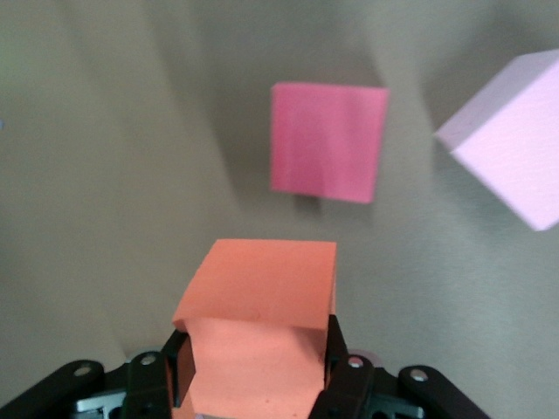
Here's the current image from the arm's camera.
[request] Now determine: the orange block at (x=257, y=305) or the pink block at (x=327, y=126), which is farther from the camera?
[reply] the pink block
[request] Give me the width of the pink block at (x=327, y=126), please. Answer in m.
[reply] 0.060 m
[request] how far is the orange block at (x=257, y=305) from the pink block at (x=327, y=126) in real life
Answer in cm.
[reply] 10.2 cm
